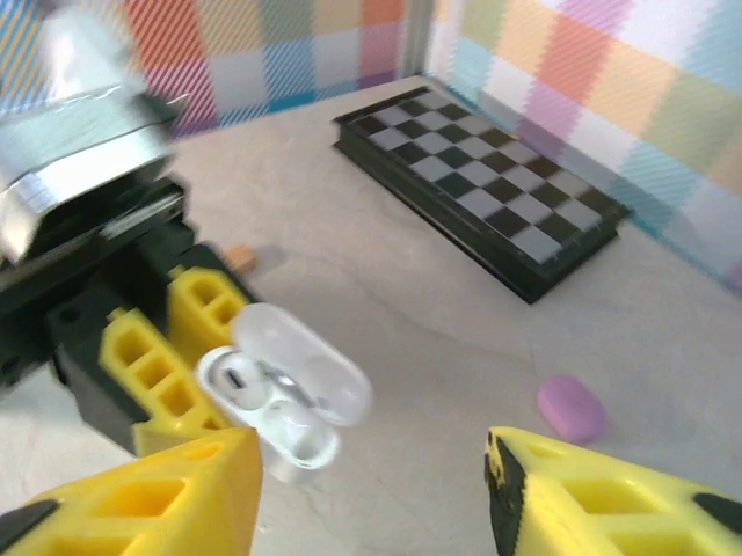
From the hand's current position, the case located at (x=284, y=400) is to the left.
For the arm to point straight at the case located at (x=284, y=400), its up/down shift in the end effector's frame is 4.2cm down.
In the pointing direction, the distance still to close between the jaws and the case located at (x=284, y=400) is 6.3cm.
